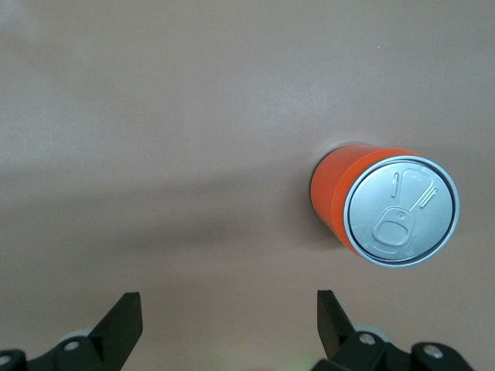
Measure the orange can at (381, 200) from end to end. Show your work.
Real span ≈ 24.9 cm
Edges: (317, 165), (450, 238)
Span in the image = √((450 - 317)² + (238 - 165)²) = 152 px
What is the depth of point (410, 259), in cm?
44.0
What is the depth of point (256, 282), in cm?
66.1
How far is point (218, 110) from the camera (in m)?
0.600
